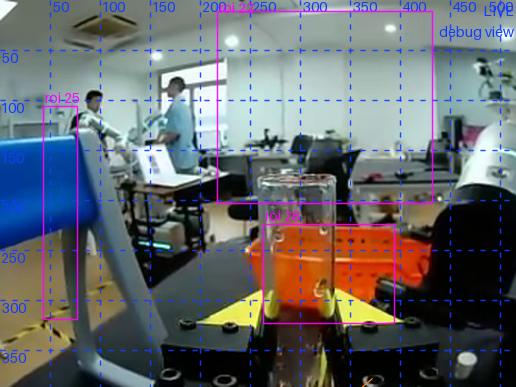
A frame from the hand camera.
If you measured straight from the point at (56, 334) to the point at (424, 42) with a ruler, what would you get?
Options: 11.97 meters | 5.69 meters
5.69 meters
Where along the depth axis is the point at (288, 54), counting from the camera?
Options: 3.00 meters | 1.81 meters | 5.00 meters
5.00 meters
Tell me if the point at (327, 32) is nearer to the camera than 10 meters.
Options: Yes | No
Yes
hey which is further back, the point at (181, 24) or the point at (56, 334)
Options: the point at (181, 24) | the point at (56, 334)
the point at (181, 24)
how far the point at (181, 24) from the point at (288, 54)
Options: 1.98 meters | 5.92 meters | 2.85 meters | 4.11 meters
1.98 meters
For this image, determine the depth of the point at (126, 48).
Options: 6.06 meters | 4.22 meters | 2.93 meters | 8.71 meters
4.22 meters
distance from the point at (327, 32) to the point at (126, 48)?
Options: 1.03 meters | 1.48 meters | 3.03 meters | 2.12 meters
3.03 meters
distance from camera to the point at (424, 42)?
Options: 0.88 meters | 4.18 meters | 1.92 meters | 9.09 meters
4.18 meters
